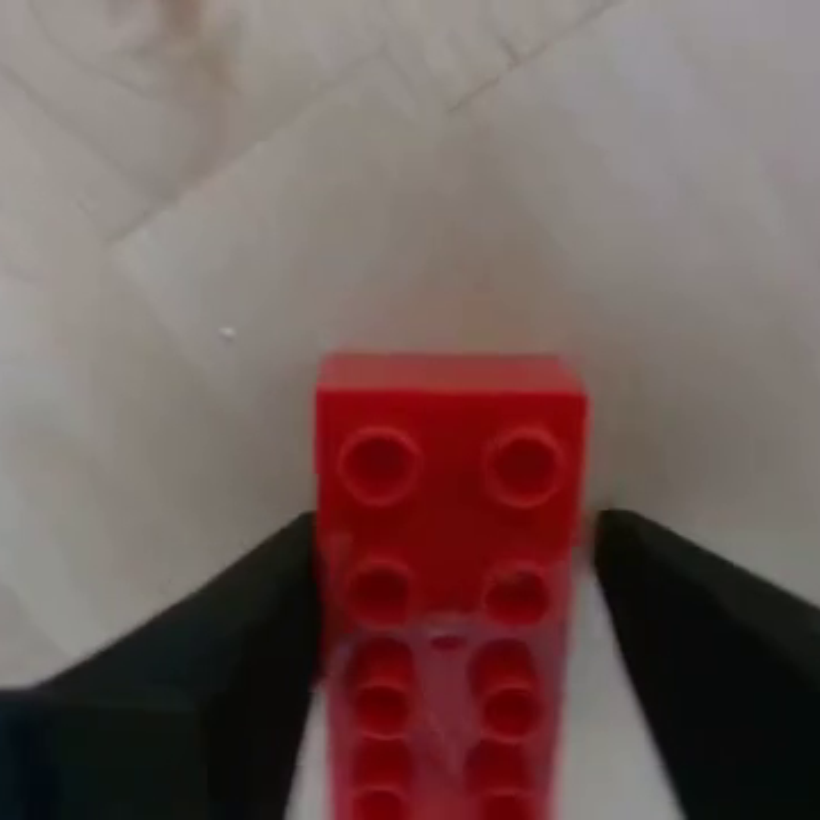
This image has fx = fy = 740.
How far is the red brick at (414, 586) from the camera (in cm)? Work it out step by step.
Physical size ≈ 2.9 cm
Endpoints: (322, 586), (570, 586)
Apparent size = 570 − 322 = 248 px
Depth = focal length × physical size / apparent size = 740 × 2.9 / 248 = 8.7 cm
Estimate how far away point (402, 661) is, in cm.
8.9
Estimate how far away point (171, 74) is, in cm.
8.8
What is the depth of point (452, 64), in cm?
8.6
